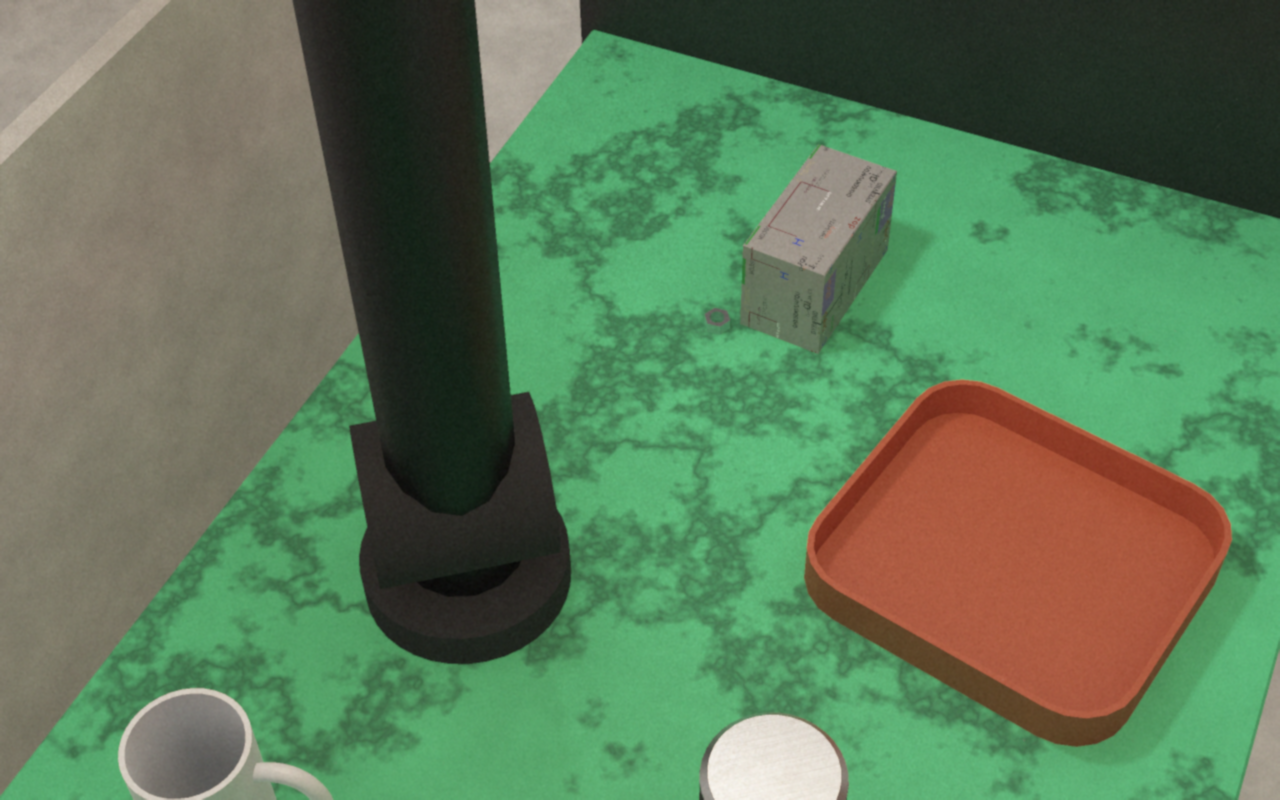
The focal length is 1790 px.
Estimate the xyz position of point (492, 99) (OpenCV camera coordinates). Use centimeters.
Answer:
(-22.2, -45.2, 269.6)

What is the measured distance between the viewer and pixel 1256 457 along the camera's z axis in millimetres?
1154

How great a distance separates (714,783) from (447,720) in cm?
21.3

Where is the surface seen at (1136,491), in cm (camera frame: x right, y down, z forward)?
(31.3, 5.8, 113.2)

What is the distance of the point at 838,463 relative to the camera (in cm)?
115.7

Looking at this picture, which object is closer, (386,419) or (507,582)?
(386,419)

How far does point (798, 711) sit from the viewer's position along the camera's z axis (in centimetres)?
103.6

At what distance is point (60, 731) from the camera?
1.036 m

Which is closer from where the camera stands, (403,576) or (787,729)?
(787,729)

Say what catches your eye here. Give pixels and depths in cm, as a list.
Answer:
- box [817, 248]: 117.8 cm
- tray [1018, 559]: 110.1 cm

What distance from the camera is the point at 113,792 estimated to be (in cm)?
101.0

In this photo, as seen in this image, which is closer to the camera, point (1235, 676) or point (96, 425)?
point (1235, 676)

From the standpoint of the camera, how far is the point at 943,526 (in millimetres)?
1118

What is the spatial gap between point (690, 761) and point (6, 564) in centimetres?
58.5

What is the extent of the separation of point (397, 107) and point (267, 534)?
0.465m

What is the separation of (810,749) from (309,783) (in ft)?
0.838

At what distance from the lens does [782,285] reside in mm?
1190

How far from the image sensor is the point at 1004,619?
1072mm
